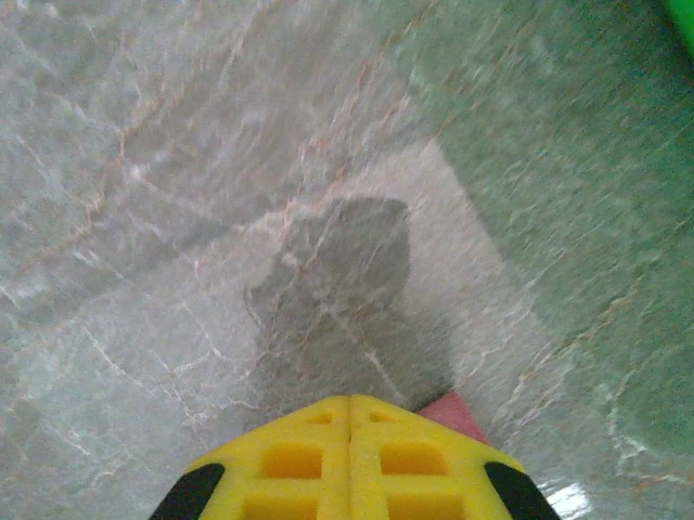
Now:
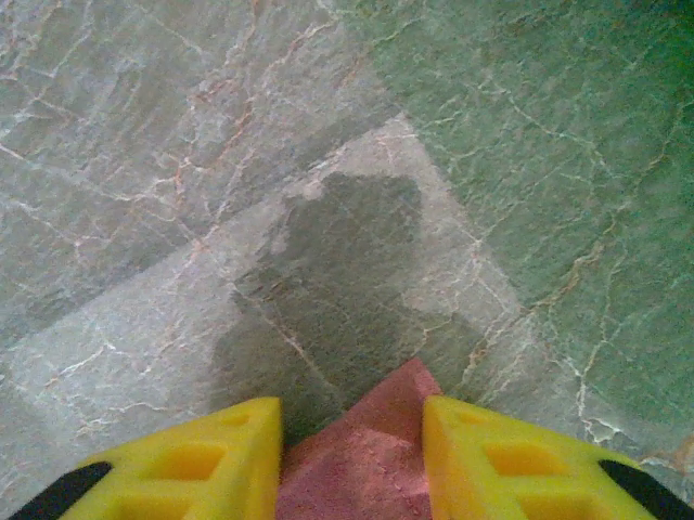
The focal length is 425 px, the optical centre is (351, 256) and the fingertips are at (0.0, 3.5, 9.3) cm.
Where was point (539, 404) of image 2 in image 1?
[577, 422]
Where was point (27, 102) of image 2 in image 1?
[167, 144]
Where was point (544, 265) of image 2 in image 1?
[586, 304]
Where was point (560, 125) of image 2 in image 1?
[604, 189]
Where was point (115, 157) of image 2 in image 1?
[234, 193]
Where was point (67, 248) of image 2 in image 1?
[188, 266]
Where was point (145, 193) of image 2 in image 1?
[257, 224]
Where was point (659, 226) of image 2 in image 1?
[683, 277]
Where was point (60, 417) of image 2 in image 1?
[168, 409]
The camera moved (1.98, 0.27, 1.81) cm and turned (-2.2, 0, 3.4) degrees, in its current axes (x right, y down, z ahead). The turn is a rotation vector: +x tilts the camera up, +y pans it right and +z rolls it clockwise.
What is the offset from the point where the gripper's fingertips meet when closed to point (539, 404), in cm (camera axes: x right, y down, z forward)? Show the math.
In image 1: (577, 422)
Lens distortion: small
With the camera's turn undone = (577, 422) rotated by (2.2, 0, -3.4) degrees = (583, 390)
Shift in x = 583 - 539 = 44 px
Pixels from centre = 583 - 351 = 232 px
Depth = (focal length * move right - pixels from centre * move ahead) / shift = (425 * 1.98 - 232 * 1.81) / 44 = (841.5 - 419.92) / 44 = 421.58 / 44 = 9.6 cm
Right of the camera = (x - centre x) * depth / focal length = (539 - 351) * 9.6 / 425 = 4.2 cm
Down from the camera = (y - centre y) * depth / focal length = (404 - 256) * 9.6 / 425 = 3.3 cm
From the fingertips = (right, down, depth) - fingertips = (4.2, 3.3, 9.6) - (0.0, 3.5, 9.3) = (4.2, -0.2, 0.3) cm
Is that point where the fingertips would close? maybe
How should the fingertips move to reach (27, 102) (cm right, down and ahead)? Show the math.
In image 1: (167, 144)
Lens distortion: small
With the camera's turn undone = (167, 144) rotated by (2.2, 0, -3.4) degrees = (158, 138)
Shift in x = 158 - 27 = 131 px
Pixels from centre = 158 - 351 = -193 px
Depth = (focal length * move right - pixels from centre * move ahead) / shift = (425 * 1.98 - (-193) * 1.81) / 131 = (841.5 - (-349.33)) / 131 = 1190.83 / 131 = 9.1 cm
Right of the camera = (x - centre x) * depth / focal length = (27 - 351) * 9.1 / 425 = -6.9 cm
Down from the camera = (y - centre y) * depth / focal length = (102 - 256) * 9.1 / 425 = -3.3 cm
From the fingertips = (right, down, depth) - fingertips = (-6.9, -3.3, 9.1) - (0.0, 3.5, 9.3) = (-6.9, -6.8, -0.2) cm
Is that point where the fingertips would close? no
